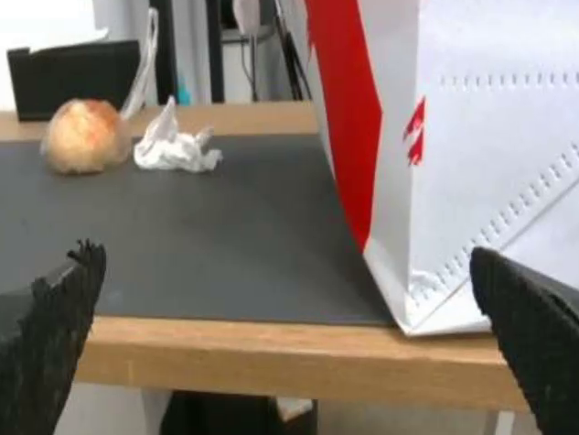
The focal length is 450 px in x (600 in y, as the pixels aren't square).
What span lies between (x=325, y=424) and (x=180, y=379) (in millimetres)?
1197

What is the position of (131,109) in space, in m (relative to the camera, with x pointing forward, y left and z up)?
(0.567, 0.204, 0.104)

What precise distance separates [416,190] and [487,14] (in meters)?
0.062

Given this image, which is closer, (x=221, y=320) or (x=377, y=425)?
(x=221, y=320)

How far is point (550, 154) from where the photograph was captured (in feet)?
0.680

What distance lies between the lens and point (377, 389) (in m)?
0.223

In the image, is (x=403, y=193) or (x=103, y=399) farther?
(x=103, y=399)

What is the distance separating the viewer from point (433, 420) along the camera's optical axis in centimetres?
137.1

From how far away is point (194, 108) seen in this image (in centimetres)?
83.5

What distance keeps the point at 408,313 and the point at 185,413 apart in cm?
120.3

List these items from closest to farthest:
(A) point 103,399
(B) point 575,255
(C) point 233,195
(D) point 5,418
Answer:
(D) point 5,418, (B) point 575,255, (C) point 233,195, (A) point 103,399

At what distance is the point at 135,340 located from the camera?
0.761 ft

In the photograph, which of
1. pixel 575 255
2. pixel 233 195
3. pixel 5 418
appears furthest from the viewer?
pixel 233 195

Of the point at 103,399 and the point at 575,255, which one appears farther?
the point at 103,399

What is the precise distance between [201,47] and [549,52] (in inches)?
55.53

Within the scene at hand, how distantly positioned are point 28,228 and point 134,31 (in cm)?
80.4

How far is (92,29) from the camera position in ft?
2.910

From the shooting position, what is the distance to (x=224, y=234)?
34.6cm

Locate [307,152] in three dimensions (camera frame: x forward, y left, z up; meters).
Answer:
(0.537, -0.021, 0.057)

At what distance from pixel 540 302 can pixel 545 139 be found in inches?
4.94

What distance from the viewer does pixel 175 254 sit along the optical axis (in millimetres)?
319

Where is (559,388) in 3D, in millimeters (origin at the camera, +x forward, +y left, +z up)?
(95, -56, -27)

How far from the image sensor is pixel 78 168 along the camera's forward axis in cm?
48.1
